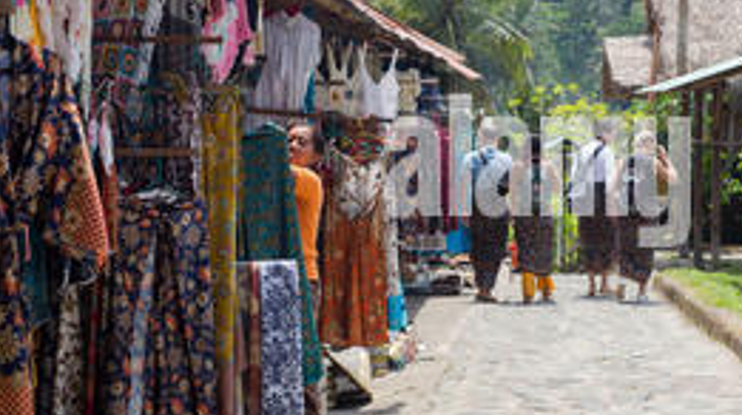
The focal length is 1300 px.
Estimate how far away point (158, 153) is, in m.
5.273
